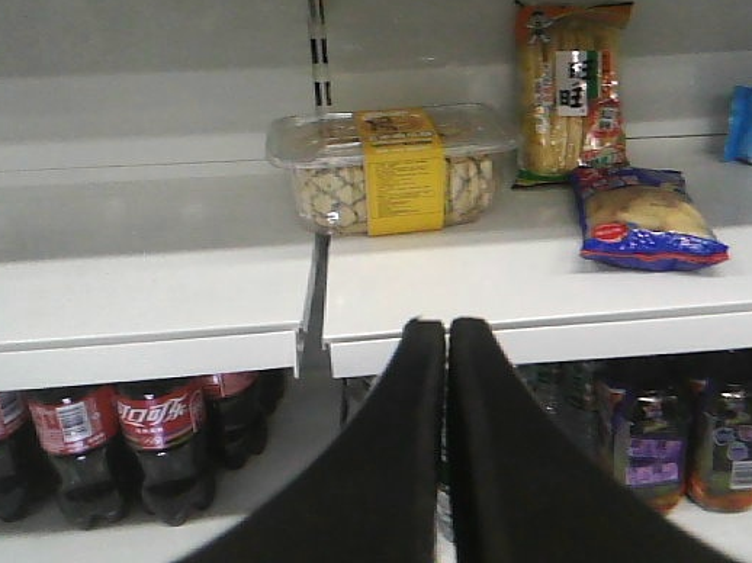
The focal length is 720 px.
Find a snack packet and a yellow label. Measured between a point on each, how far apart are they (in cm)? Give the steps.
Snack packet: at (640, 221), depth ≈ 61.1 cm
Yellow label: at (405, 160), depth ≈ 63.5 cm
Difference in the image plane ≈ 20.8 cm
Depth difference = 63.5 - 61.1 = 2.4 cm
Straight-line distance = √(difference in the image plane² + depth difference²) = √(20.8² + 2.4²) = 20.9 cm
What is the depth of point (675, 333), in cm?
54.4
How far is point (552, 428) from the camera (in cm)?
8.3
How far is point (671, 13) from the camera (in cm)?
82.3
